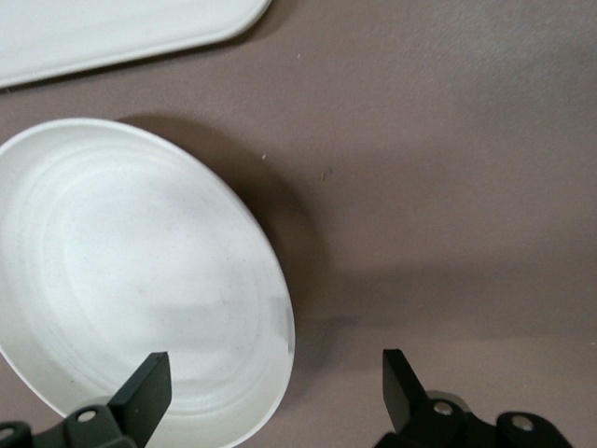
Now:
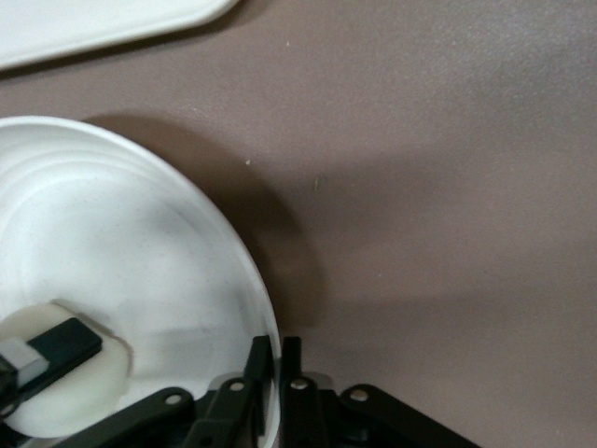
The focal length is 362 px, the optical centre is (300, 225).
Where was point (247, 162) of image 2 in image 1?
[263, 157]
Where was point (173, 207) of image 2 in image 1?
[198, 195]
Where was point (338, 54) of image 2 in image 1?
[341, 65]
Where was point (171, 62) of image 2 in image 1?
[197, 70]
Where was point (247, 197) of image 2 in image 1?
[263, 186]
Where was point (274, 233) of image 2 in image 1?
[286, 218]
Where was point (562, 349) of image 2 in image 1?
[530, 316]
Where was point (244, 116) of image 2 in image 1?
[261, 117]
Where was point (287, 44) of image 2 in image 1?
[298, 56]
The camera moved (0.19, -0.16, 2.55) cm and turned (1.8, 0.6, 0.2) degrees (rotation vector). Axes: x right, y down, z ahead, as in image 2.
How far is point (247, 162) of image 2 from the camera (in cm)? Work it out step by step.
Match in image 1: (263, 157)
Lens distortion: small
With the camera's turn undone = (263, 157) rotated by (-1.8, -0.6, -0.2) degrees = (259, 169)
Parallax in x = 259 - 247 = 12 px
Pixels from centre = 259 - 300 = -41 px
Depth = (focal length * move right - pixels from centre * move ahead) / parallax = (362 * 0.19 - (-41) * 2.55) / 12 = (68.78 - (-104.55)) / 12 = 173.33 / 12 = 14.4 cm
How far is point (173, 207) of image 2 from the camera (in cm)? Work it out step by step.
Match in image 1: (198, 195)
Lens distortion: small
With the camera's turn undone = (198, 195) rotated by (-1.8, -0.6, -0.2) degrees = (194, 207)
Parallax in x = 194 - 173 = 21 px
Pixels from centre = 194 - 300 = -106 px
Depth = (focal length * move right - pixels from centre * move ahead) / parallax = (362 * 0.19 - (-106) * 2.55) / 21 = (68.78 - (-270.3)) / 21 = 339.08 / 21 = 16.1 cm
